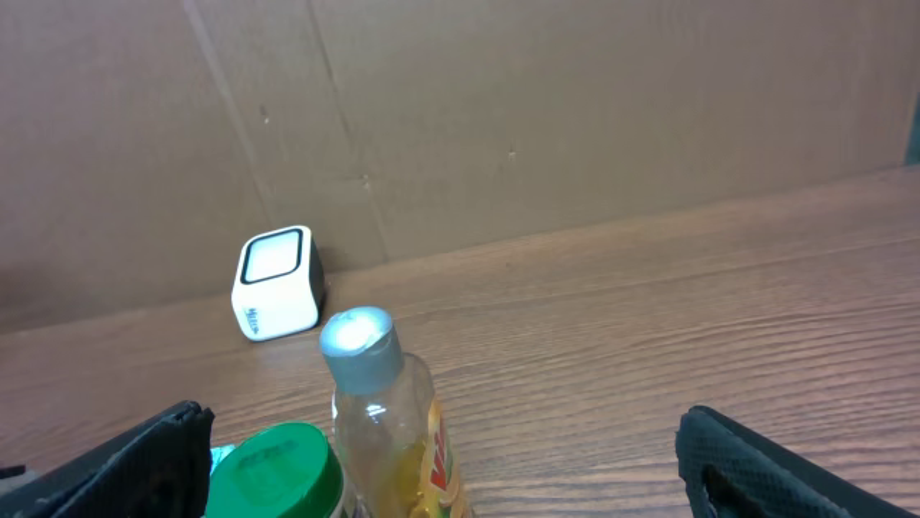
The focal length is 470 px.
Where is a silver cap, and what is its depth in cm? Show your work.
Location: (360, 343)
Edges: (348, 310), (375, 392)
Size in the image = √((375 - 348)² + (392 - 310)²) = 86 px
Physical size ≈ 3.5 cm
Distance = focal length · physical size / size in the image = 470 · 3.5 / 86 = 19.1 cm
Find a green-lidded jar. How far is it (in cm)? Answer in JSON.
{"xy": [276, 479], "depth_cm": 23.3}
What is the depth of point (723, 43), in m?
0.52
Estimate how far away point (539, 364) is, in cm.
39.3
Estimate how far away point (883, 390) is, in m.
0.30
